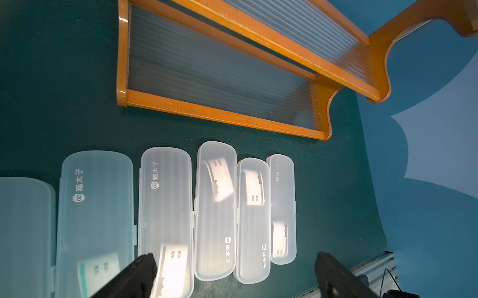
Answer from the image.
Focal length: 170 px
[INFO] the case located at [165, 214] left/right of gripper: left
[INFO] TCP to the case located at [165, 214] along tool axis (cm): 11.9
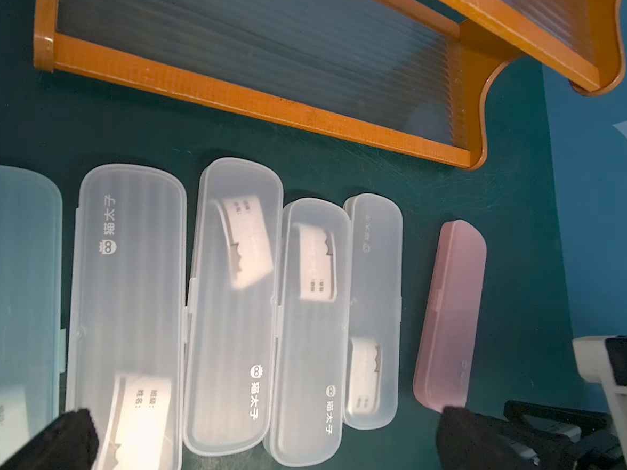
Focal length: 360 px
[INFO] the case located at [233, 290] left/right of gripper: left
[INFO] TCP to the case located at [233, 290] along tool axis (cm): 16.2
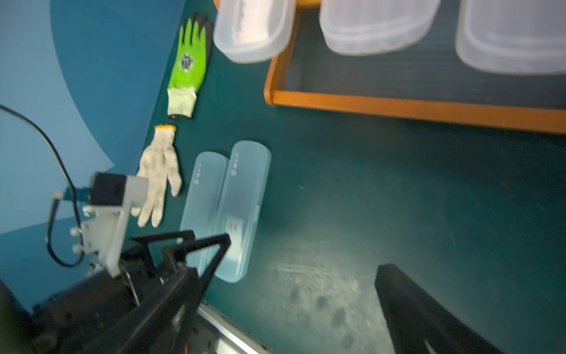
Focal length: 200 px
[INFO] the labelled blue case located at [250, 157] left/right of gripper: left
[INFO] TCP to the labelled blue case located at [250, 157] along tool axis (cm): 25.4
